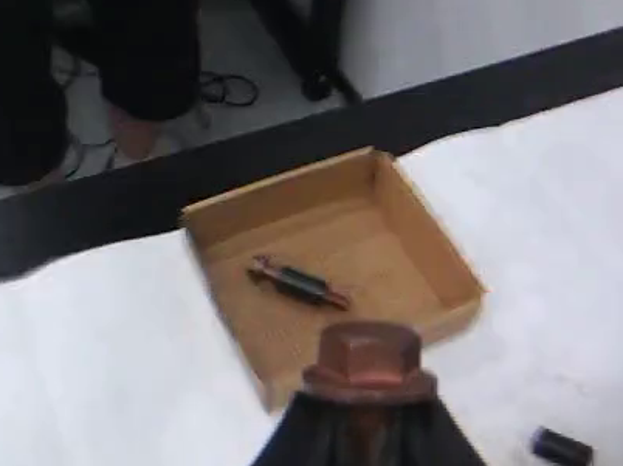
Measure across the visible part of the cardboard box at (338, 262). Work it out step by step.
Physical size ~ 16.8 cm
Opposite edges: (218, 314), (438, 220)
Apparent size = sqrt((438 - 218)**2 + (314 - 220)**2) = 239 px
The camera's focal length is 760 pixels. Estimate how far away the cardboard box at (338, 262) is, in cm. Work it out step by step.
Distance = focal length * physical size / apparent size = 760 * 16.8 / 239 = 53.4 cm
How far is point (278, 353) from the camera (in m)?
0.50
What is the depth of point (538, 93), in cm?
69.2
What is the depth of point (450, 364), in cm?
50.8
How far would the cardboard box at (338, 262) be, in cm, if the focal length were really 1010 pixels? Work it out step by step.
Distance = focal length * physical size / apparent size = 1010 * 16.8 / 239 = 71.0 cm
